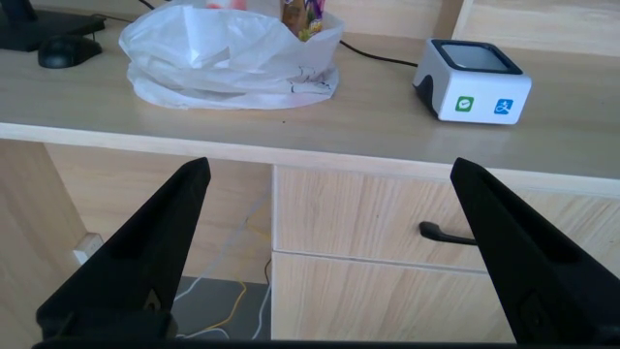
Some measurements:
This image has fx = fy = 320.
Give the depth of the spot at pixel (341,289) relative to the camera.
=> About 433 mm from the camera.
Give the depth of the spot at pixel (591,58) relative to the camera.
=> About 672 mm from the camera.
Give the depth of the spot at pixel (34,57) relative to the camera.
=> About 448 mm from the camera.
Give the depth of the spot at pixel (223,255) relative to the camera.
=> About 1155 mm from the camera.
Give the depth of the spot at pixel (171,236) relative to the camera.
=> About 93 mm from the camera.
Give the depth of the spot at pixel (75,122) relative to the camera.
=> About 309 mm from the camera.
